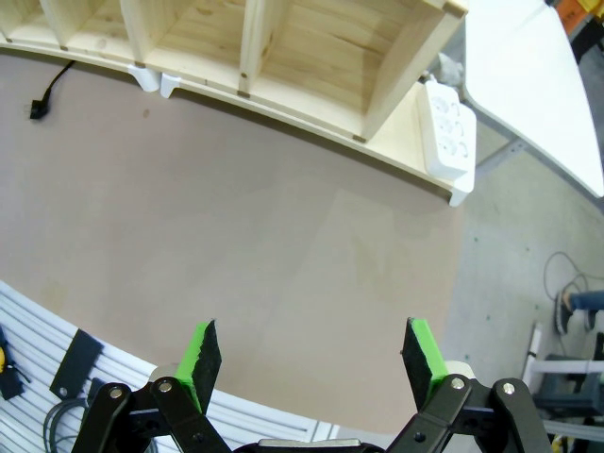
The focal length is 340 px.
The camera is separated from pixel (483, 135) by 183.1 cm.
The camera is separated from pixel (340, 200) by 54.8 cm.
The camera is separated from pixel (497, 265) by 165.0 cm.
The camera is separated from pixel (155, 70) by 48.1 cm.
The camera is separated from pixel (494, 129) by 187.1 cm.
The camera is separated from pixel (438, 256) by 56.1 cm.
